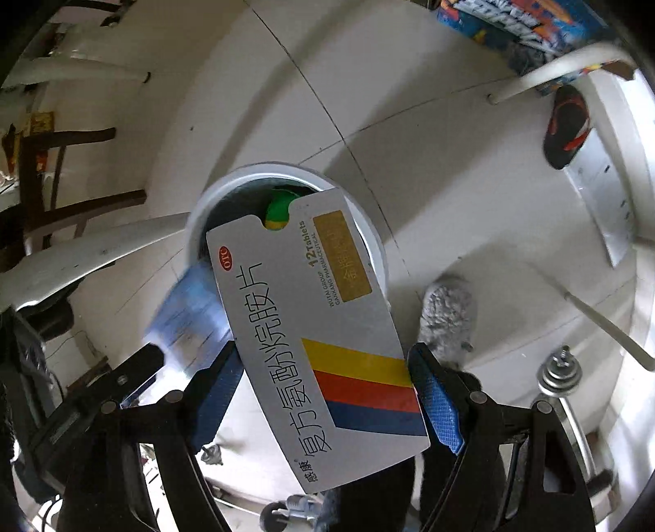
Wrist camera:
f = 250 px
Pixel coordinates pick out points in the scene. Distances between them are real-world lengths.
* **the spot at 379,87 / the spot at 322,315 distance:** 48.5cm.
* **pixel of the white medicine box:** 310,327
